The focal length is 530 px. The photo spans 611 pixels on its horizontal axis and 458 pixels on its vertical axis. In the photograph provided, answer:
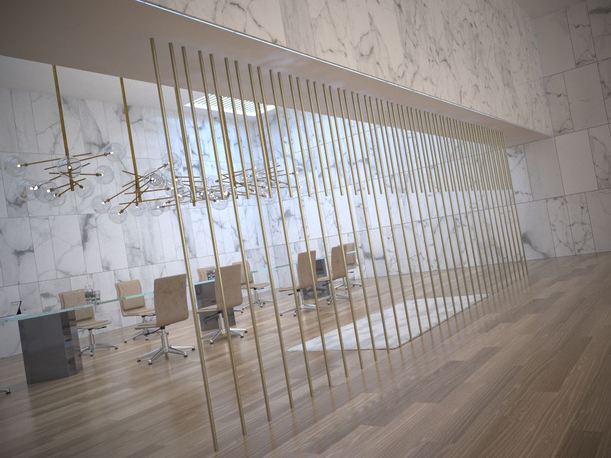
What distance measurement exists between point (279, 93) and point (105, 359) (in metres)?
4.64

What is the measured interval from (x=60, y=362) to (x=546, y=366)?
5.39m

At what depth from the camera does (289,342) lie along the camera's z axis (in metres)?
6.25

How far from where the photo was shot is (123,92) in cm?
802

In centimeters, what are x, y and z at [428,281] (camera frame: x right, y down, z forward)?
(243, 104, 1047)

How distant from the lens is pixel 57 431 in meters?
4.03

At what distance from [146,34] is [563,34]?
1019 centimetres

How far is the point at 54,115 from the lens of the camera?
35.6 feet

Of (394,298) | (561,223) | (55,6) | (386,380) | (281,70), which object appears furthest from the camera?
(561,223)

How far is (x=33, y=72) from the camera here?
959 centimetres

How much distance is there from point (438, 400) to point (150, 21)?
2852mm

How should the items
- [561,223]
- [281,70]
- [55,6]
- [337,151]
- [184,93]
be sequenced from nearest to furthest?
[55,6]
[281,70]
[561,223]
[184,93]
[337,151]

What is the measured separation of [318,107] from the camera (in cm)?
448

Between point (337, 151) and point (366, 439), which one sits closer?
point (366, 439)

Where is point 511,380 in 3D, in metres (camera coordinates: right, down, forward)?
(1.35, 0.99, 3.46)

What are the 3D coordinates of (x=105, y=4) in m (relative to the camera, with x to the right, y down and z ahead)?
(-1.05, -1.17, 2.77)

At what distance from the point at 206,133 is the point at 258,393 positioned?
11008 millimetres

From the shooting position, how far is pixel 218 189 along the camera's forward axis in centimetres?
896

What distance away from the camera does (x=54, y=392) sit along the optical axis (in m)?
5.53

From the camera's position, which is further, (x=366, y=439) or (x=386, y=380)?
(x=386, y=380)

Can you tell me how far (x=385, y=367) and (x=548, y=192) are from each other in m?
8.36

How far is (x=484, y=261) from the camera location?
12.0 meters

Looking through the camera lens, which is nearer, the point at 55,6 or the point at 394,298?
the point at 55,6
